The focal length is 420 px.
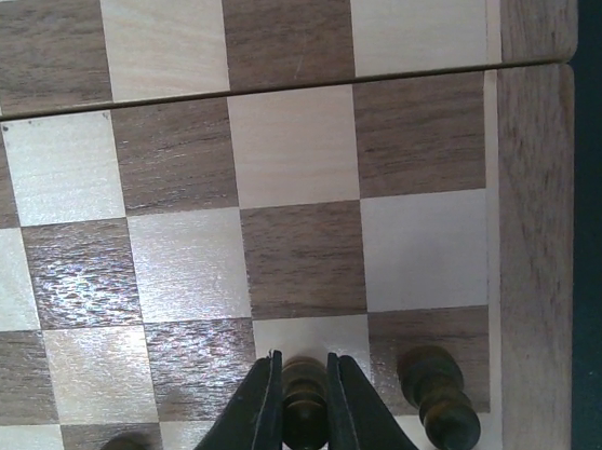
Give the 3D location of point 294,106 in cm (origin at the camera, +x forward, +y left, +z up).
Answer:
(10.4, 0.2, 2.9)

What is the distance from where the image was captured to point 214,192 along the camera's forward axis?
108 millimetres

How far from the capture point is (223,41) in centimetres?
10.3

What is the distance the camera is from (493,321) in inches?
4.27

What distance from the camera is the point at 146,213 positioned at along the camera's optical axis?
0.110 metres

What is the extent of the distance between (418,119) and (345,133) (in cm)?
1.8

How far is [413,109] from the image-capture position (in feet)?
0.336

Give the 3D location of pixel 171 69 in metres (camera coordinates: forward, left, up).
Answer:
(0.105, 0.032, 0.039)

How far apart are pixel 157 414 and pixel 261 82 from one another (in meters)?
0.096

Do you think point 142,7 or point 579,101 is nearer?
point 142,7

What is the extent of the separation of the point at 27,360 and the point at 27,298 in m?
0.019

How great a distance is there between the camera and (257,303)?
112 mm

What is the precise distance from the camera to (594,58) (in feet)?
0.399

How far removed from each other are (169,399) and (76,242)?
5.1 cm

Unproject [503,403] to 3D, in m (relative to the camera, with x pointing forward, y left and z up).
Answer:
(0.111, -0.054, -0.047)

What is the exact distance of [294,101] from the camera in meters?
0.104

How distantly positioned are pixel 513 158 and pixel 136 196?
0.095 metres

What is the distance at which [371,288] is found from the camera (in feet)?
0.358

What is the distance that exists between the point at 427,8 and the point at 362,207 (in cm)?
4.9
